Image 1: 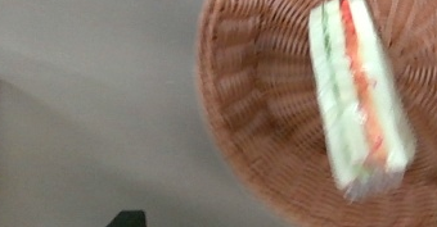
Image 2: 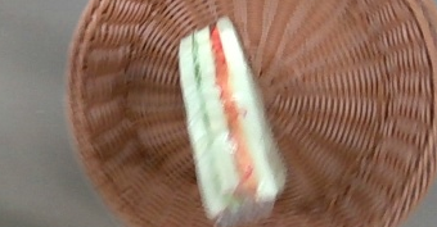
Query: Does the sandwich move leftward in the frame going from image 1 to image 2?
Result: Yes.
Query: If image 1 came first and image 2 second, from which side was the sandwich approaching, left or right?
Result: Right.
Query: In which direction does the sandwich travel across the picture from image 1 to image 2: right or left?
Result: Left.
